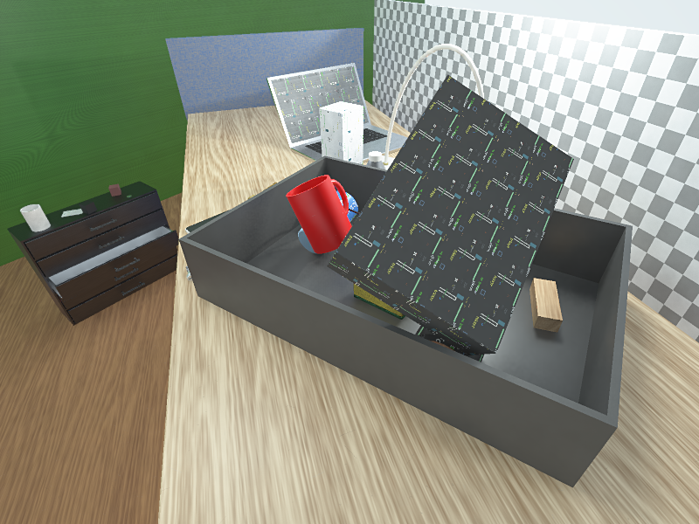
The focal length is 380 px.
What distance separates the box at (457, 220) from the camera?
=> approximately 44.1 cm
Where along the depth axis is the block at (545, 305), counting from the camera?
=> approximately 60.0 cm
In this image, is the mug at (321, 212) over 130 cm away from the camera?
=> no
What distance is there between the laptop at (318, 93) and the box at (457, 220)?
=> approximately 99.2 cm
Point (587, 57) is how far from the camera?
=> approximately 72.3 cm
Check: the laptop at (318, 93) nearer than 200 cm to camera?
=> yes
